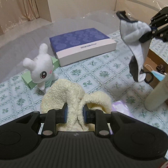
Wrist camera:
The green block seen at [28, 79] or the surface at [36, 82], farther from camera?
the green block seen at [28, 79]
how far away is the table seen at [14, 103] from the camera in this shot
34.5cm
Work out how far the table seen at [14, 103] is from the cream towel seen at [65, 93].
35.5cm
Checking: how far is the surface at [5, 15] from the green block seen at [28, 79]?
160.2cm
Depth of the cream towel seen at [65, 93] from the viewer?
14.4cm
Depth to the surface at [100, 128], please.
6.7cm
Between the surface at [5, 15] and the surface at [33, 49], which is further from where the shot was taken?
the surface at [5, 15]
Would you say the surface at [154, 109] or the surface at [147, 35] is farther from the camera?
the surface at [154, 109]
